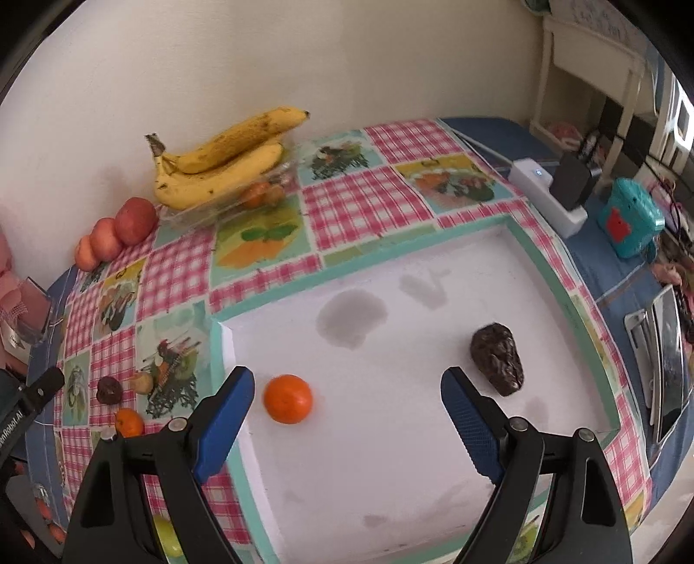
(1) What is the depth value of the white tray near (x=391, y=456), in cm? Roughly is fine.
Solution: It's 17 cm away.
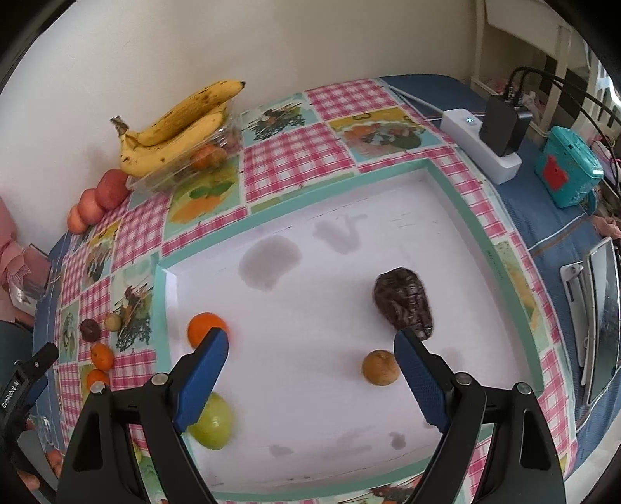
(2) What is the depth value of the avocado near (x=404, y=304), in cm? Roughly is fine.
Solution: It's 15 cm away.
